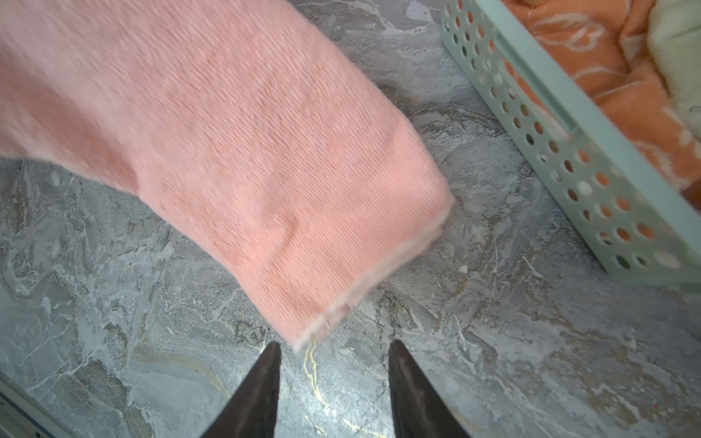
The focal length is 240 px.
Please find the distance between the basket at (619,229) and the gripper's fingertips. 17.2 cm.
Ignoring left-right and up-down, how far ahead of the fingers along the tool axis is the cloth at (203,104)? 8.0 cm.
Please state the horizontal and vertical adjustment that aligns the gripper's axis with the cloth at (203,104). Left by 6.7 cm, up by 7.8 cm.
